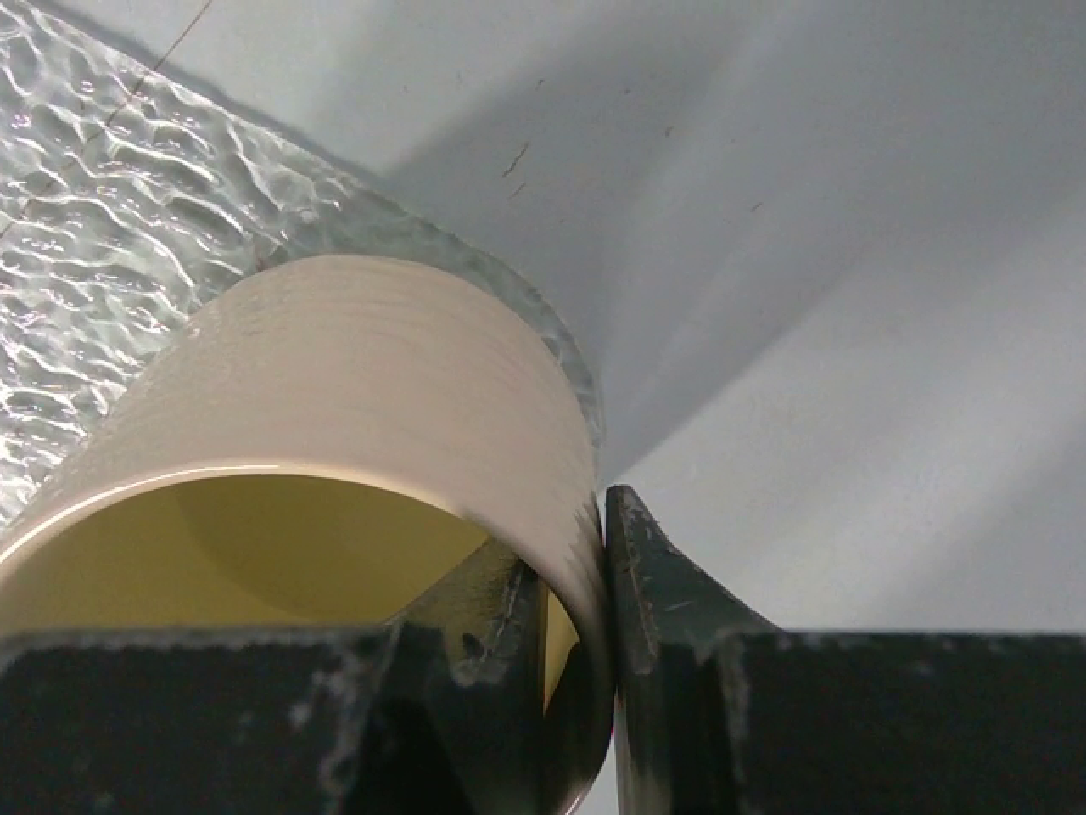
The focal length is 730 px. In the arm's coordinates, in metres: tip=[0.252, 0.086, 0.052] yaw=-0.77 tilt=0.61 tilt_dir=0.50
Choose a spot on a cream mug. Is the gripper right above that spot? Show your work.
Cream mug: pixel (350, 420)
Spot straight below the gripper: (542, 423)
Error right in the image ~ -0.038 m
Error up in the image ~ 0.032 m
Image right, in the arm's axes = (cos(yaw), sin(yaw)) = (cos(-0.77), sin(-0.77)) = (0.718, -0.696)
Image up, in the arm's axes = (-sin(yaw), cos(yaw)) = (0.696, 0.718)
Move = error right * image right + error up * image up = -0.038 * (0.718, -0.696) + 0.032 * (0.696, 0.718) = (-0.005, 0.049) m
Goal = tip + move = (0.252, 0.086) + (-0.005, 0.049) = (0.247, 0.135) m
Distance to move = sqrt((-0.005)**2 + 0.049**2) = 0.049 m
Lined up (within 0.02 m)? 0.049 >= 0.02, so no
